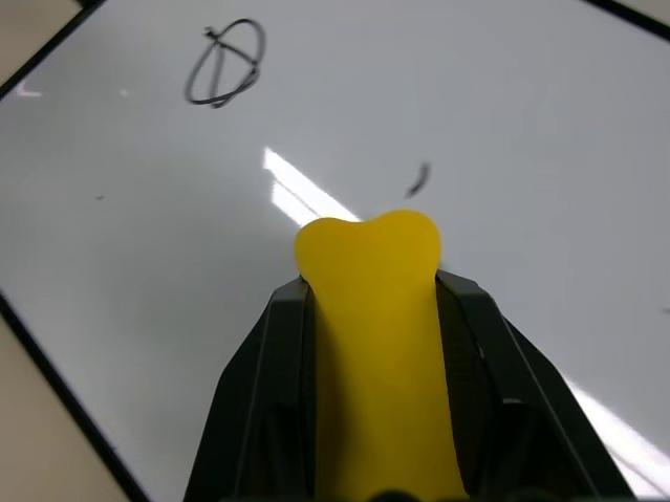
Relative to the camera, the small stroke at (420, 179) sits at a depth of 120 millimeters.
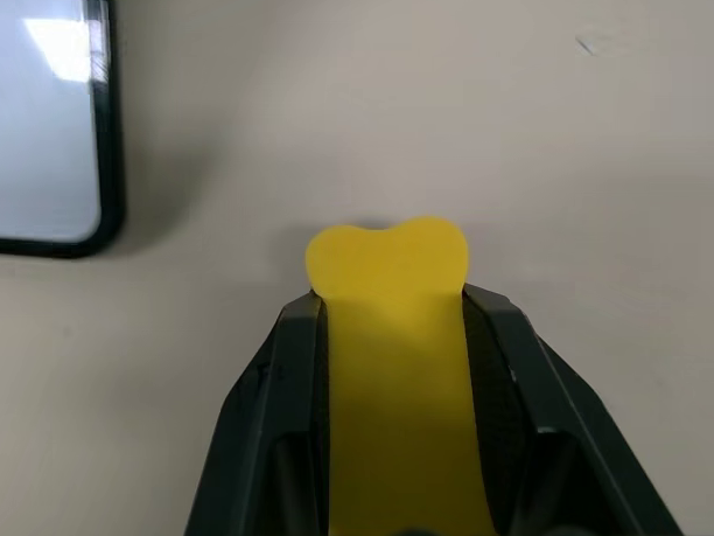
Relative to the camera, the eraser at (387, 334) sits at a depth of 87 millimeters.
